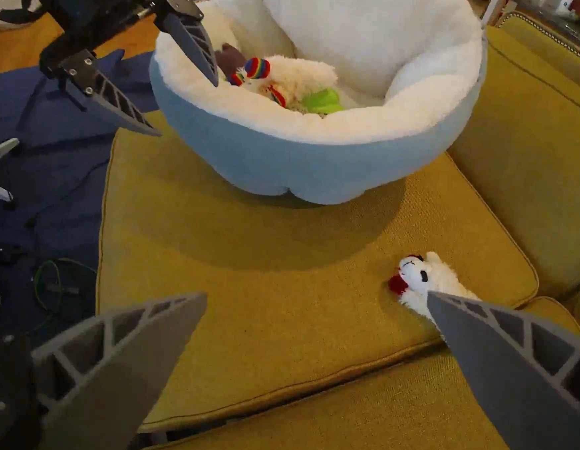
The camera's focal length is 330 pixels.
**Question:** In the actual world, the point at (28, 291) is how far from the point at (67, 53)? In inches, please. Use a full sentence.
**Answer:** Going straight from the point at (28, 291) to the point at (67, 53) covers 43.9 inches.

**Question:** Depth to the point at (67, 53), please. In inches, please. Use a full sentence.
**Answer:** The range from the camera to the point at (67, 53) is 8.9 inches.

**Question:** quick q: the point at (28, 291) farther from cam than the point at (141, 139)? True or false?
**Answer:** True

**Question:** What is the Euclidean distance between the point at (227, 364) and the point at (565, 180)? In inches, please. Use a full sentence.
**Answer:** Measured point to point, the point at (227, 364) and the point at (565, 180) are 24.5 inches apart.

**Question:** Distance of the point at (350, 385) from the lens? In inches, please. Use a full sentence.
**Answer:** The point at (350, 385) lies at roughly 15.9 inches from the camera.

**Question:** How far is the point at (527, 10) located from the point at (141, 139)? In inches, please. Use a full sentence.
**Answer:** The segment joining the point at (527, 10) and the point at (141, 139) has a length of 65.6 inches.

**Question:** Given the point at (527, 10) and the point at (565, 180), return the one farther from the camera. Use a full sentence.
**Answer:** Between the point at (527, 10) and the point at (565, 180), the more distant from the lens is the point at (527, 10).

